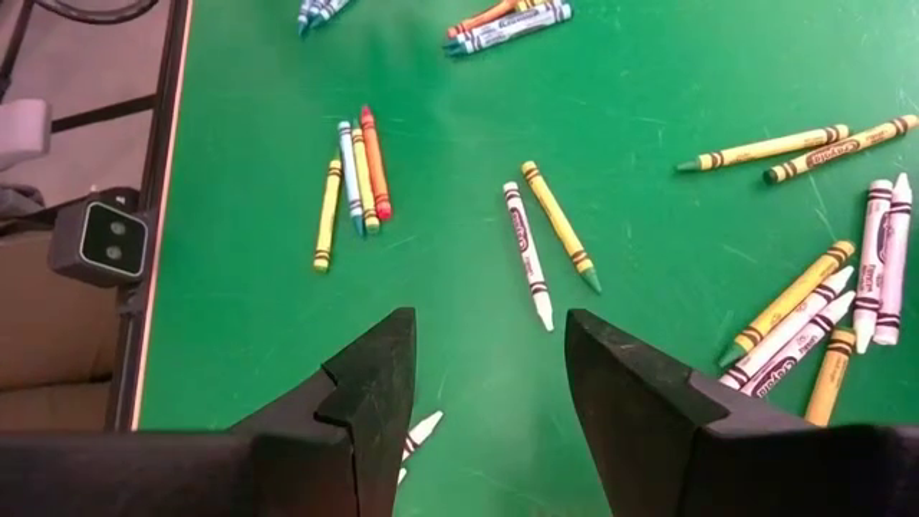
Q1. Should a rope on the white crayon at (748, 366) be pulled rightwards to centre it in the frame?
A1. No.

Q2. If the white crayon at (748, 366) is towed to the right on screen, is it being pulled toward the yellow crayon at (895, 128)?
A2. Yes.

